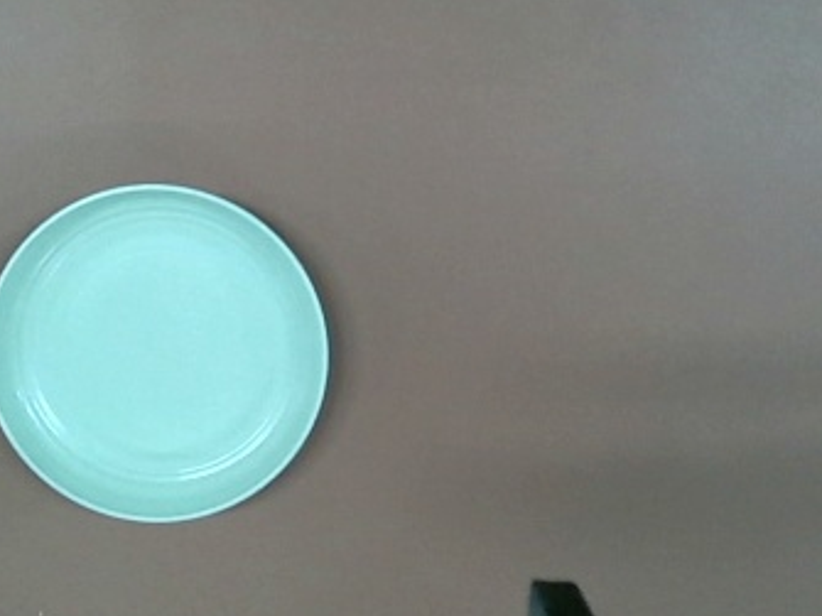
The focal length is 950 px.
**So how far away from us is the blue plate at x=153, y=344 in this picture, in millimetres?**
568 millimetres, roughly.

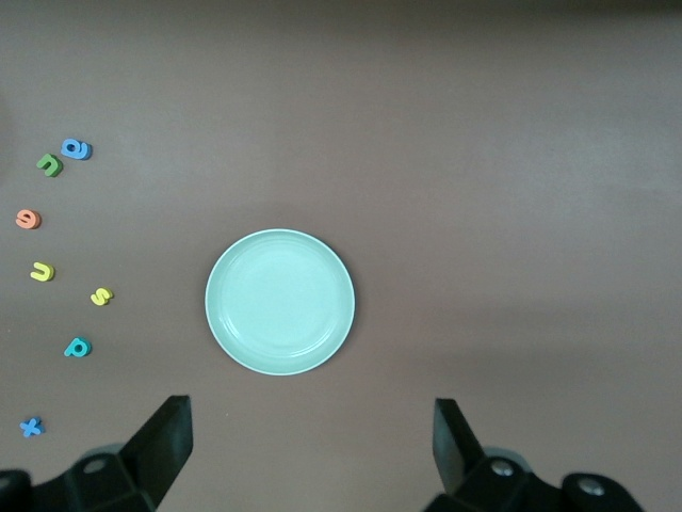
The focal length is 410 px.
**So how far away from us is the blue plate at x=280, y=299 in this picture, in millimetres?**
569 millimetres, roughly.

